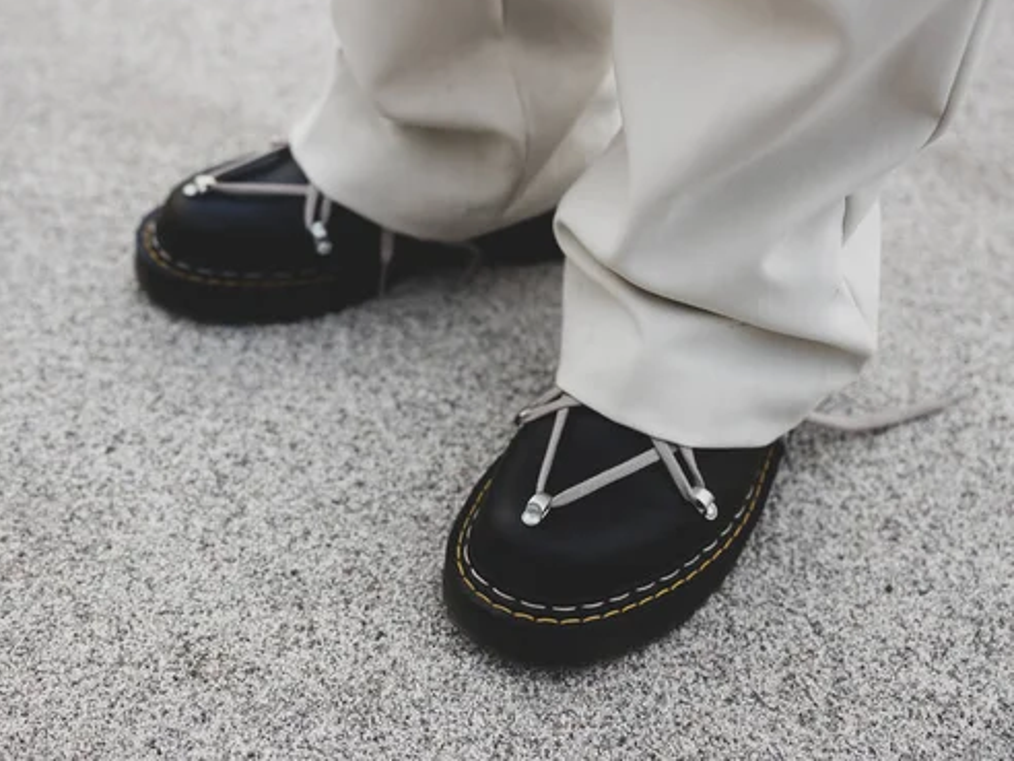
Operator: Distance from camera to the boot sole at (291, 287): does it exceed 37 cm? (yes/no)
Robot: Yes.
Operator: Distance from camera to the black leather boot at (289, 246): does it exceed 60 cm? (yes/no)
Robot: Yes.
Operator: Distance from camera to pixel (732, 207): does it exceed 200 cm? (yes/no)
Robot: No.
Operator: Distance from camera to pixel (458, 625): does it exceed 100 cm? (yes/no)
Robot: No.
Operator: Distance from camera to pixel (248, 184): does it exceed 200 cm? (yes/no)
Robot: No.
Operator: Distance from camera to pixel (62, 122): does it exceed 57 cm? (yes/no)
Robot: Yes.
